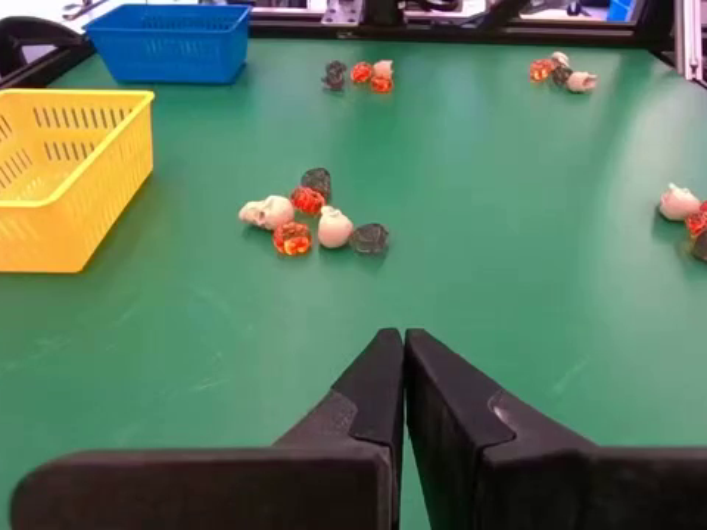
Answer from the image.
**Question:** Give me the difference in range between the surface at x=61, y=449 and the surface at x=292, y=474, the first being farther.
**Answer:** 163 mm.

